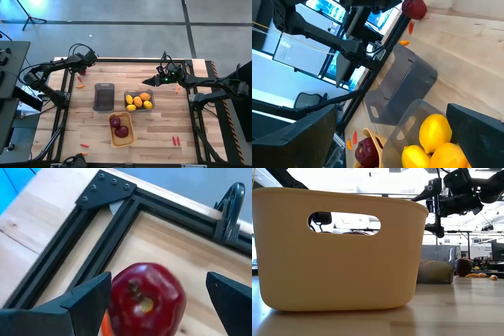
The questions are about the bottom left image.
Right now, the black frame rail @ <114, 227> is 11 centimetres from the gripper tips.
The dark red apple @ <146, 298> appears at a camera distance of 11 centimetres.
The planar move that aligns the end effector with the dark red apple @ <146, 298> is 1 centimetre to the left and 1 centimetre down.
